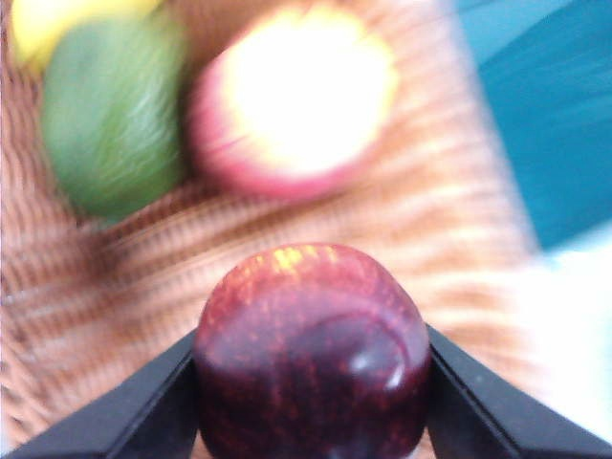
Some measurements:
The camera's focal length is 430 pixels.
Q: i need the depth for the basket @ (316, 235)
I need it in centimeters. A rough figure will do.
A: 23
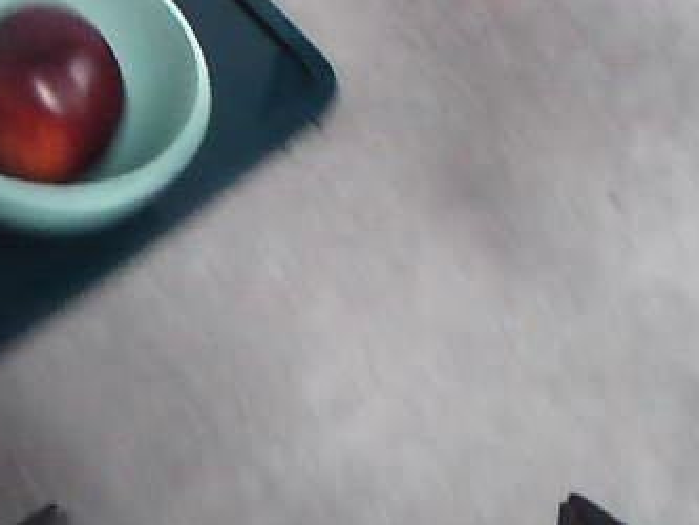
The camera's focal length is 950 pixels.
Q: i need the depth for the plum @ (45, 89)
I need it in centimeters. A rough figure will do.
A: 35
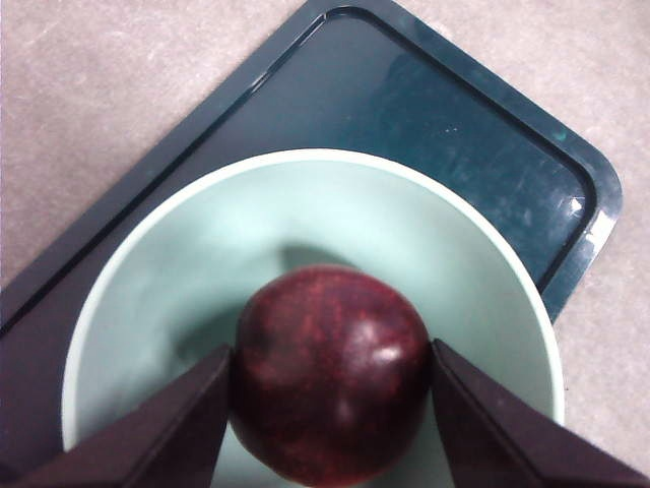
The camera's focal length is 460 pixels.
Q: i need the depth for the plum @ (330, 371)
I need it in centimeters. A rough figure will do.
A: 11
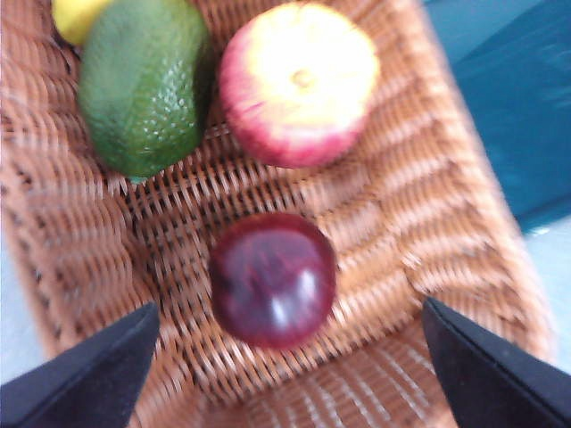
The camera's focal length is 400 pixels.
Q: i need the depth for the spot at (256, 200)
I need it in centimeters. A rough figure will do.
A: 22
